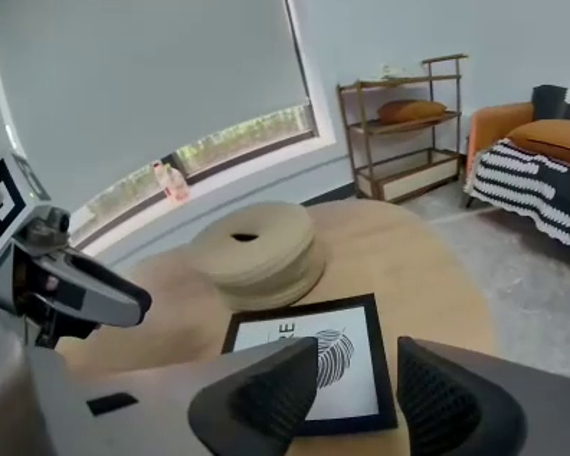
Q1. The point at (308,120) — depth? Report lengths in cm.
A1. 147.6 cm, roughly.

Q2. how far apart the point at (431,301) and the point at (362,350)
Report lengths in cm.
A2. 11.1 cm or so.

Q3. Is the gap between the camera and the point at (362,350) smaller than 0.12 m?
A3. nope

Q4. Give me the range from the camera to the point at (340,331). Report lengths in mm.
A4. 243 mm or so.

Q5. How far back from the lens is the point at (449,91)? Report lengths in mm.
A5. Roughly 1187 mm.

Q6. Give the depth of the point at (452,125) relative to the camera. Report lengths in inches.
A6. It's 50.5 in away.

